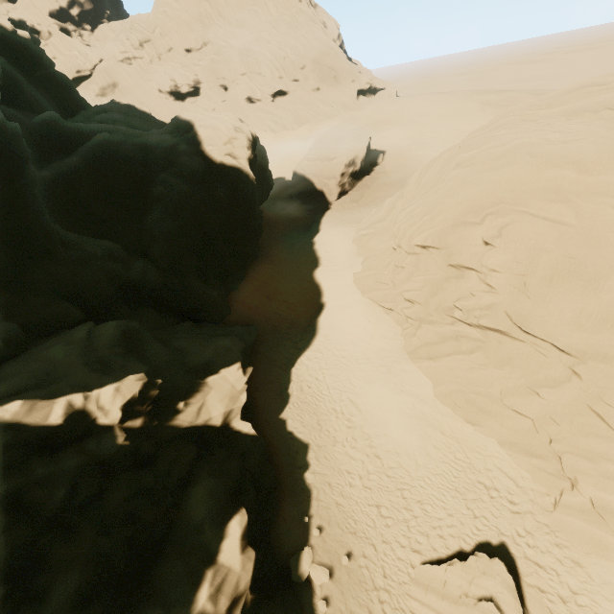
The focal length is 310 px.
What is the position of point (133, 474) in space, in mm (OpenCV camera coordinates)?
(-5812, 5619, 10305)

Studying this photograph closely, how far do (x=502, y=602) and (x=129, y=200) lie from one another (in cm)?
2990

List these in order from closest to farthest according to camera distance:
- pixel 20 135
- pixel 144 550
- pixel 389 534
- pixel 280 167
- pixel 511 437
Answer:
pixel 144 550 < pixel 389 534 < pixel 511 437 < pixel 20 135 < pixel 280 167

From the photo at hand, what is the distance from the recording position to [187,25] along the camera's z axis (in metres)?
54.6

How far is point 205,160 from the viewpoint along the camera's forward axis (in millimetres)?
23766

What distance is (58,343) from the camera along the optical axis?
14477mm

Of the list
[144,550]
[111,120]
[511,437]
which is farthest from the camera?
[111,120]

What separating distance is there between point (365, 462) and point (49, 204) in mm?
26200

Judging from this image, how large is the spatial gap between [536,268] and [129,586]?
16333mm

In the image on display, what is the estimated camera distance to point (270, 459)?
49.0 ft

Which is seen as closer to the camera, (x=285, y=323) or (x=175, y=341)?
(x=175, y=341)

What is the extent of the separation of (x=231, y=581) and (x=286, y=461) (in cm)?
580

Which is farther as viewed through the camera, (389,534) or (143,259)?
(143,259)

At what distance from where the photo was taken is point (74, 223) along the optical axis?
71.2ft

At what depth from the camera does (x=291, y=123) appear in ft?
169

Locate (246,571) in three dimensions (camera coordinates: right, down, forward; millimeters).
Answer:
(-1963, 8515, 9891)

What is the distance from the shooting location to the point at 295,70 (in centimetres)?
5275

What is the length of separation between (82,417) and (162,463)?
322cm

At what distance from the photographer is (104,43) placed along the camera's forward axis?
59.2m

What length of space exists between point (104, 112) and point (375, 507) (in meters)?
43.1

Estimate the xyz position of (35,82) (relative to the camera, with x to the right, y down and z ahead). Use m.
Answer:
(-26.48, -21.98, 30.00)

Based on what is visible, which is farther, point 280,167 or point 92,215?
point 280,167

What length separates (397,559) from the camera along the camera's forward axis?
11.8m
